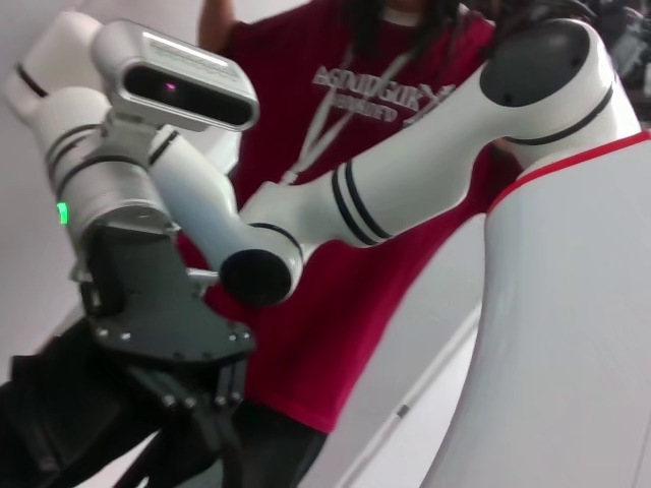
point column 385, row 176 farther than point column 583, row 345 by: 0.242 m
estimated depth of point column 470, row 406: 0.287 m
camera depth of point column 603, row 237: 0.282 m
